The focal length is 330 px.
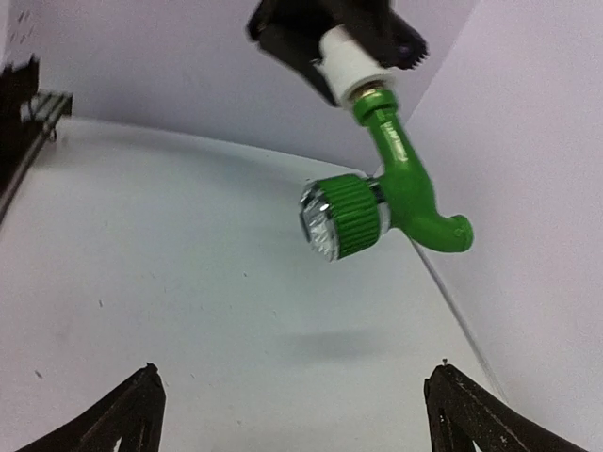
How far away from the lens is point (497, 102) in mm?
518

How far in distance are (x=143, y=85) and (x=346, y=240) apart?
1.852 feet

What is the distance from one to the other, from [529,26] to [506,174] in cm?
31.1

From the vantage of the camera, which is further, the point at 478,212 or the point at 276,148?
the point at 276,148

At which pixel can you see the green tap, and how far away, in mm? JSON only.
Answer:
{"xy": [396, 202], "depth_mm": 159}

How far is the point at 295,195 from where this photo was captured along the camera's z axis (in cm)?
59.8

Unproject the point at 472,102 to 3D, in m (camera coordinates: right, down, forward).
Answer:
(0.372, -0.260, 0.576)

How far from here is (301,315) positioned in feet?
1.31

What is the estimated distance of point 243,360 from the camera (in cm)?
32.4

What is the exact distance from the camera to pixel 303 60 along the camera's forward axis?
0.625 ft

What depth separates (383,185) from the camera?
0.530 feet

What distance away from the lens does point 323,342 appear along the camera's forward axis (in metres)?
0.38

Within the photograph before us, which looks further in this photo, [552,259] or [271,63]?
[271,63]

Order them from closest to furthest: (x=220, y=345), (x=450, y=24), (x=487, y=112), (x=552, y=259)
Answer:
(x=220, y=345) < (x=552, y=259) < (x=487, y=112) < (x=450, y=24)

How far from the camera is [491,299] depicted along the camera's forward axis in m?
0.51

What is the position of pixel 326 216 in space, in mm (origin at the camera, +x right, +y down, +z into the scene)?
(15, -5, 151)

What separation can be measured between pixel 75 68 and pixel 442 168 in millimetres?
768

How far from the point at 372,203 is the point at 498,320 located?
1.626 feet
